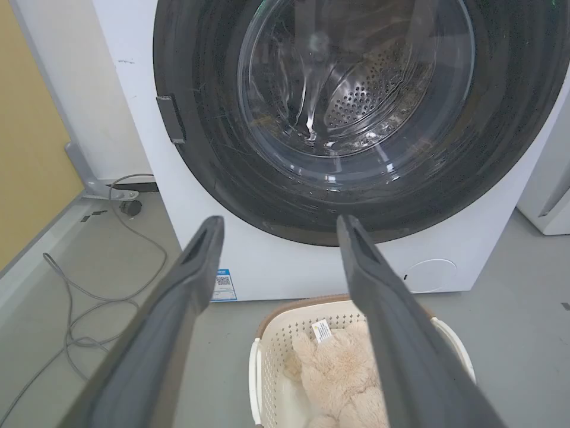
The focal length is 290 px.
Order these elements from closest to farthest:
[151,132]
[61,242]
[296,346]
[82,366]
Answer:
1. [151,132]
2. [296,346]
3. [82,366]
4. [61,242]

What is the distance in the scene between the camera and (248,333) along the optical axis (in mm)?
638

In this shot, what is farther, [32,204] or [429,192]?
[32,204]

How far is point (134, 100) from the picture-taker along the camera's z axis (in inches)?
15.22

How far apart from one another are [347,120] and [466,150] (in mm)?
175

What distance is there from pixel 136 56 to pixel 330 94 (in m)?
0.26

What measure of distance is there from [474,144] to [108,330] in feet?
2.68

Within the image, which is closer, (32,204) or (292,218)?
(292,218)

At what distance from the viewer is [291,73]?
40.2 centimetres

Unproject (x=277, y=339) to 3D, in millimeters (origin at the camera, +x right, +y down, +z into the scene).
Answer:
(-14, 215, 504)

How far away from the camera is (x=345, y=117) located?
448 mm

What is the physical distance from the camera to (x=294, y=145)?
467mm

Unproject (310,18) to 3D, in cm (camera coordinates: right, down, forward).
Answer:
(3.1, -24.6, 35.5)

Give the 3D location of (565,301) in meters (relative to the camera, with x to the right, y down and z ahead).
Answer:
(0.637, 0.200, 0.630)

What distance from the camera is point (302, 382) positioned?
48.4 cm

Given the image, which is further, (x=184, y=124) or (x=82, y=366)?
(x=82, y=366)

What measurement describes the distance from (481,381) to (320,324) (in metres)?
0.33

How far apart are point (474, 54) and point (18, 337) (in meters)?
1.06

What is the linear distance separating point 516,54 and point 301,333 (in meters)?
0.49

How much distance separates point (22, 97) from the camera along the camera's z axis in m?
0.78

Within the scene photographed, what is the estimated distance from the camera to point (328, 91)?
423 millimetres

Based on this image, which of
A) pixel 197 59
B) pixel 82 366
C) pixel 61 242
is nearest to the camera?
pixel 197 59

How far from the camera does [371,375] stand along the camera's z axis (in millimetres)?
444
